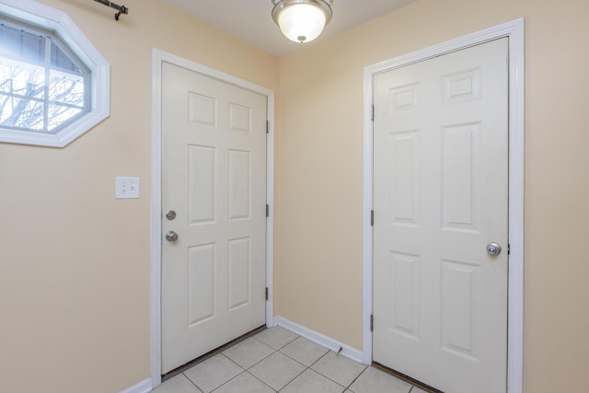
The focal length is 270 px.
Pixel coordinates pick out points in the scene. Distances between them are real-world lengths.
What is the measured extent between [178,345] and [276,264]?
0.98 m

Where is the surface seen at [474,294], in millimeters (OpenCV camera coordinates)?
(1009, 547, 1495)

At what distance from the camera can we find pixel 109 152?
1.50 metres

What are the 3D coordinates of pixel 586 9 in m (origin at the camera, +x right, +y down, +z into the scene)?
(1.33, -0.85, 1.21)

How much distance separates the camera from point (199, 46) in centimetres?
188

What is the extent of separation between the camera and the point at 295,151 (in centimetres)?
234

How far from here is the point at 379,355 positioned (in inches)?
72.8

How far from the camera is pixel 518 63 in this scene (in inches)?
53.2

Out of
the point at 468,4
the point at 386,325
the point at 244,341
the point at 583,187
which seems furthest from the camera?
the point at 244,341

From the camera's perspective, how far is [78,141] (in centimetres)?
139

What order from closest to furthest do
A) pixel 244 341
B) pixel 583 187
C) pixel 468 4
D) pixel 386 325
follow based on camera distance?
1. pixel 583 187
2. pixel 468 4
3. pixel 386 325
4. pixel 244 341

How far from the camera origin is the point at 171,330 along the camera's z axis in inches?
69.7

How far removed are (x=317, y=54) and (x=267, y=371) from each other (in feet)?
7.85

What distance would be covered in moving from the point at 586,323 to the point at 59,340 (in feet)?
8.30

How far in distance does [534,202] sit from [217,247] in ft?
6.40

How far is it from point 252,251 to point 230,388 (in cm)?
96

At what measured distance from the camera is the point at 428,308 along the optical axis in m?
1.65

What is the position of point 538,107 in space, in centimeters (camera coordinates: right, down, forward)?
(121, -44, 132)

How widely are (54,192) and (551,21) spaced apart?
2.58 metres

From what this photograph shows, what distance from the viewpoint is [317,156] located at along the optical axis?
85.7 inches

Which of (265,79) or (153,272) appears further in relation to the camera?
(265,79)

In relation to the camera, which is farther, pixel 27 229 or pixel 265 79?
pixel 265 79

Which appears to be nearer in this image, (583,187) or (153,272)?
(583,187)
